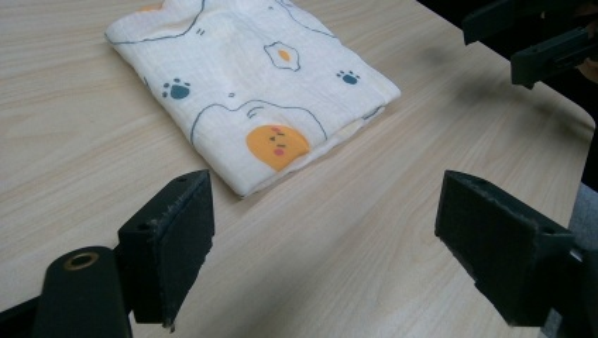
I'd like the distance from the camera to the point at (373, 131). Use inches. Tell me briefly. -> In camera coordinates, the point at (373, 131) has a depth of 8.6 inches.
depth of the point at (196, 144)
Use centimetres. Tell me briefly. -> The distance from the camera to the point at (196, 144) is 16.0 centimetres.
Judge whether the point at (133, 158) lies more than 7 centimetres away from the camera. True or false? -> true
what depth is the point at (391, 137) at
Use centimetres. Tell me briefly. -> The distance between the lens and the point at (391, 137) is 21.9 centimetres.
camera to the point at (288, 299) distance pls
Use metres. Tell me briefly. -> From where the picture was taken, the point at (288, 299) is about 0.135 metres away.
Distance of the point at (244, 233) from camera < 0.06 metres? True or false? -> false
